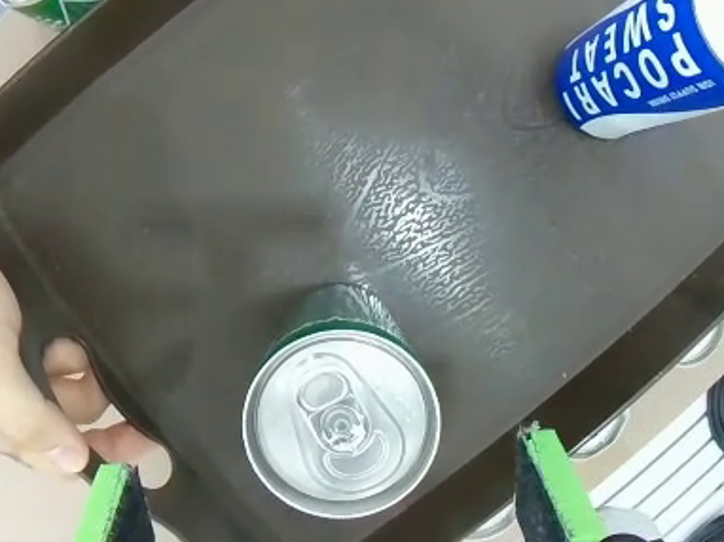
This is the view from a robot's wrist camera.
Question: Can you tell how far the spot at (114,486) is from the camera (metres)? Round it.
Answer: Maybe 0.12 m.

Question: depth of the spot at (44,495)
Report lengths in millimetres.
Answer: I'd say 500 mm.

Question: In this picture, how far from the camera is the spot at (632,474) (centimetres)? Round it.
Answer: 67 cm from the camera.

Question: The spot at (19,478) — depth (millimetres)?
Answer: It's 498 mm away.

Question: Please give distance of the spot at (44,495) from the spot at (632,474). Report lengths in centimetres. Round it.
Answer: ~57 cm

